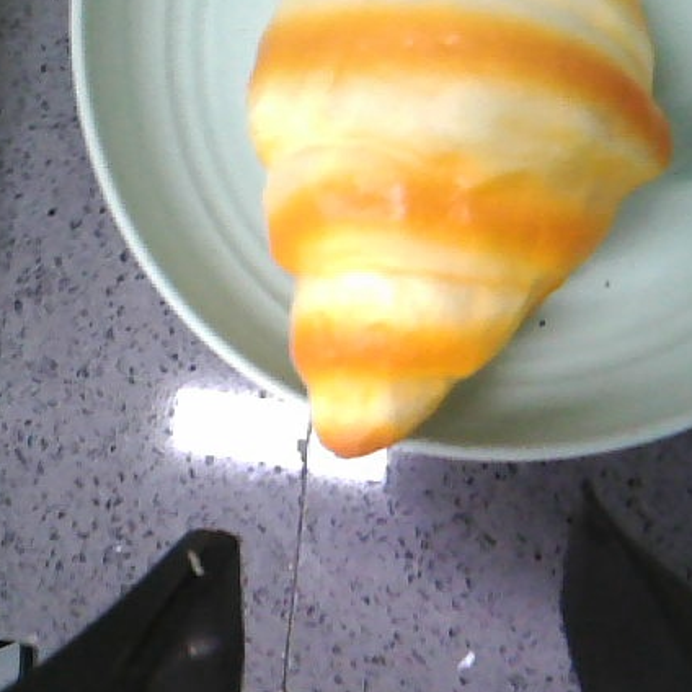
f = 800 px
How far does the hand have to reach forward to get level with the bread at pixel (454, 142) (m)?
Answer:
Still 0.044 meters.
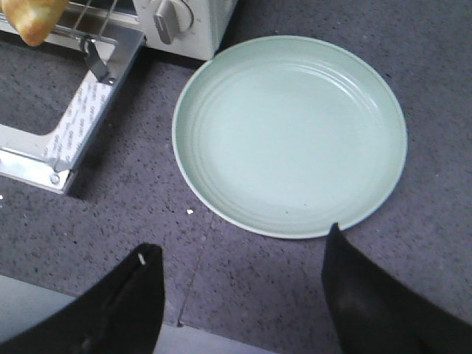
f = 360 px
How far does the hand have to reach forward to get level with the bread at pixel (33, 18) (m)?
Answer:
Still 0.192 meters.
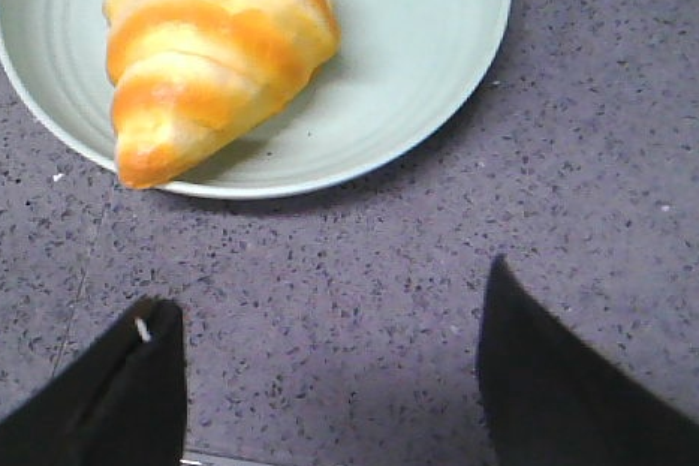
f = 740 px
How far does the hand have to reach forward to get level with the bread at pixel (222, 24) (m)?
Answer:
Still 0.137 meters.
